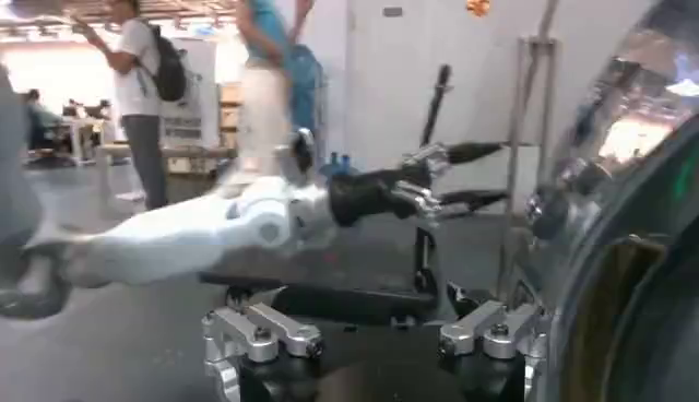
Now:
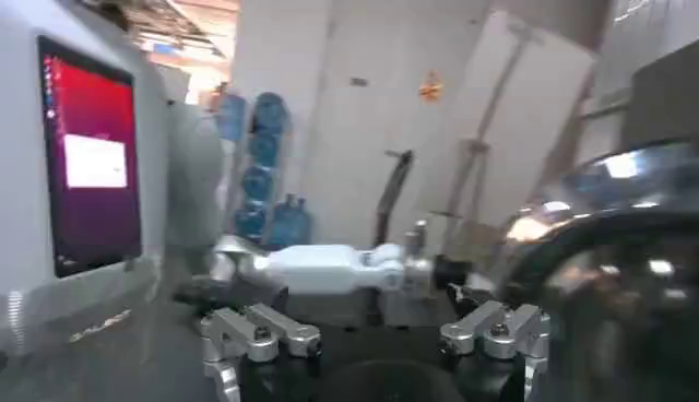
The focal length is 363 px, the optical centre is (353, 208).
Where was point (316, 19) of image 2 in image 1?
out of view
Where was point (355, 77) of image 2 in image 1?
[388, 7]
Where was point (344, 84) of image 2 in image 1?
[377, 18]
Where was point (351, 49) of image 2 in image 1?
out of view
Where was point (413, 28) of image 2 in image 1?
out of view
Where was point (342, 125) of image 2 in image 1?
[380, 66]
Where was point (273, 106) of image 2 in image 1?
[301, 59]
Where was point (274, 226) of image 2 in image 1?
hidden
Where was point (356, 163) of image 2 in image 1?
[402, 106]
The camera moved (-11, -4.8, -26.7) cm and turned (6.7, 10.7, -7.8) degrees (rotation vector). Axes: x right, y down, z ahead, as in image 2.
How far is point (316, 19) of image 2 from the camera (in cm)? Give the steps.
Match in image 1: out of view, so can't triangulate
Depth ≈ 328.4 cm
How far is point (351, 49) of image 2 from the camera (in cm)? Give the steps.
Match in image 1: out of view, so can't triangulate
Depth ≈ 334.8 cm
